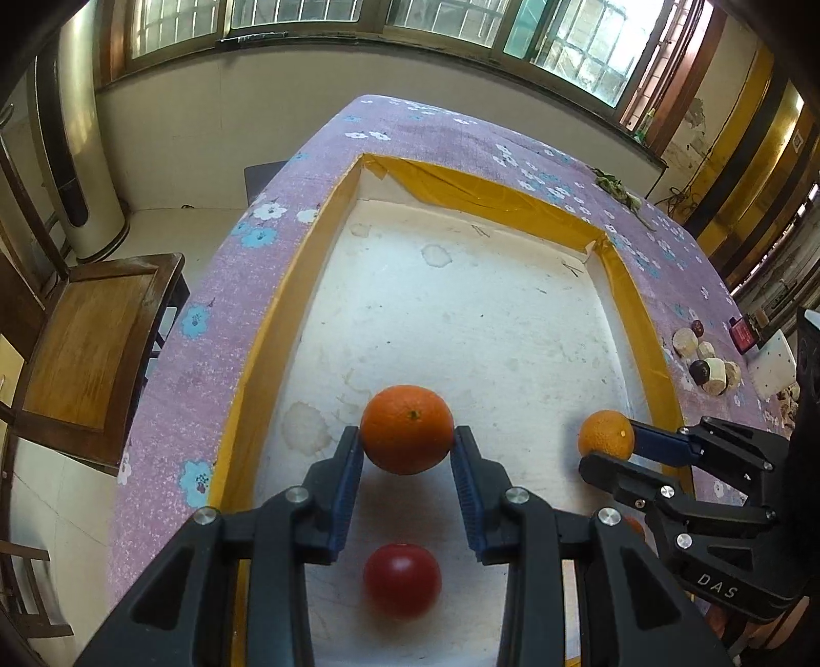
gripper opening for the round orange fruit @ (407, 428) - 3.4 cm.
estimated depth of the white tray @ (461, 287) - 20.1 cm.
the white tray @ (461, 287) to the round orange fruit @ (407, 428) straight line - 12.5 cm.
